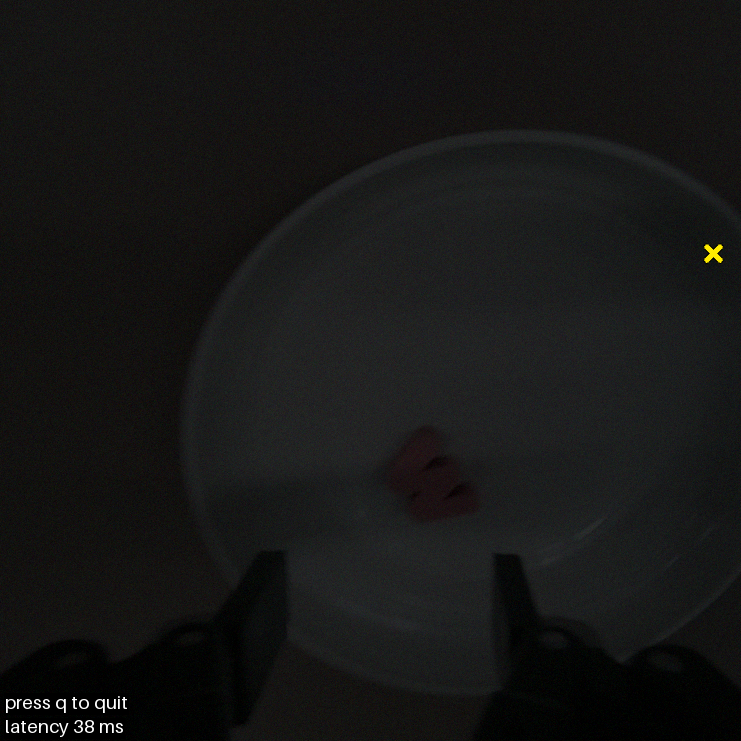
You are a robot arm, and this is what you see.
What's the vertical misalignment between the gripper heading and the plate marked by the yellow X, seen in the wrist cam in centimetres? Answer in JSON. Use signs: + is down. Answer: {"down_cm": -9.1}
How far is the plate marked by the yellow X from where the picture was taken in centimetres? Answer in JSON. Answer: {"answer_cm": 18.5}
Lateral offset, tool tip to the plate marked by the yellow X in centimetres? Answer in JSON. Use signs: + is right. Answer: {"right_cm": 9.7}
